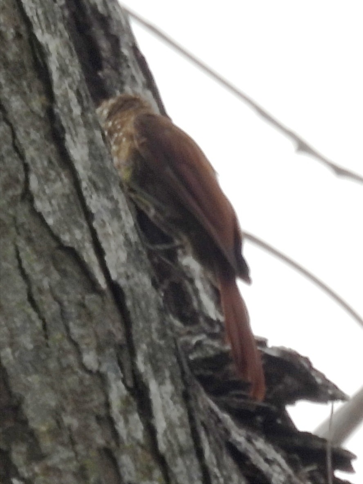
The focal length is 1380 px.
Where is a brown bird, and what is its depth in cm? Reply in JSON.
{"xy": [184, 208], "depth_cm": 75.5}
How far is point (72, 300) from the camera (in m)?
0.467
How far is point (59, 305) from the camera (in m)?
0.465
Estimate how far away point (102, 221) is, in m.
0.482
